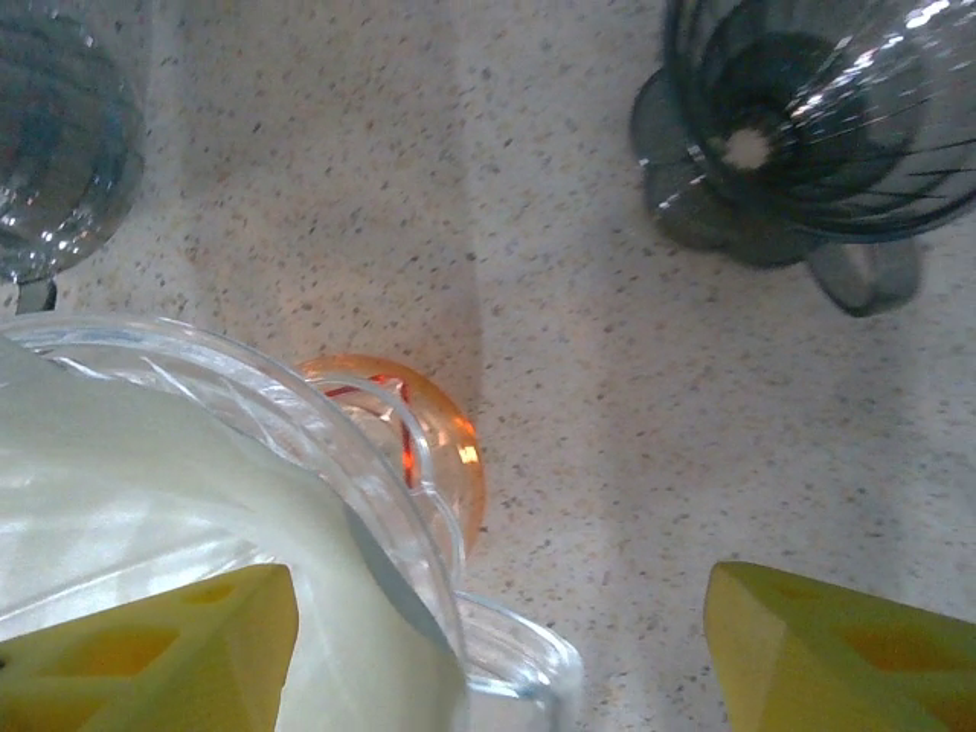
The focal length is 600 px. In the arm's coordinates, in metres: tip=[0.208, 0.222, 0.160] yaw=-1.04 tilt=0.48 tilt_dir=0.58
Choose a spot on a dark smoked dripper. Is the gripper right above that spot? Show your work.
Dark smoked dripper: at (824, 121)
Where the gripper would land: (507, 465)
Offset right in the image ~ 0.115 m
Offset up in the image ~ 0.125 m
Image right, in the arm's axes = (cos(yaw), sin(yaw)) = (cos(-1.04), sin(-1.04)) = (0.506, -0.862)
Image up, in the arm's axes = (-sin(yaw), cos(yaw)) = (0.862, 0.506)
Move = offset right * image right + offset up * image up = 0.115 * (0.506, -0.862) + 0.125 * (0.862, 0.506) = (0.166, -0.036) m
Goal = tip + move = (0.208, 0.222) + (0.166, -0.036) = (0.374, 0.186) m
Distance to move = sqrt(0.166**2 + (-0.036)**2) = 0.170 m
Lined up (within 0.02 m)? 0.170 >= 0.02, so no
